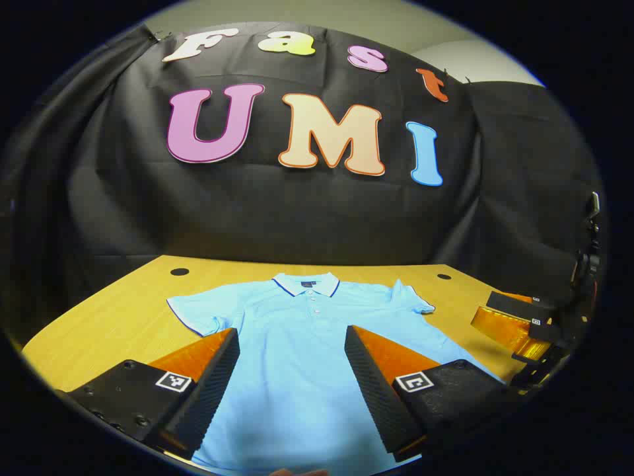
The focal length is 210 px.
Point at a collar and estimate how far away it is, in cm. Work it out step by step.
Location: (290, 281)
Edges: (278, 284), (338, 284)
Size in the image = 338 - 278 = 60 px
True size ≈ 14.0 cm
Distance from the camera = focal length * true size / size in the image = 210 * 14.0 / 60 = 49.0 cm
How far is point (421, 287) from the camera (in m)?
0.462
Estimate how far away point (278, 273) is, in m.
0.560
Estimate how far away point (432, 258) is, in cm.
67.7
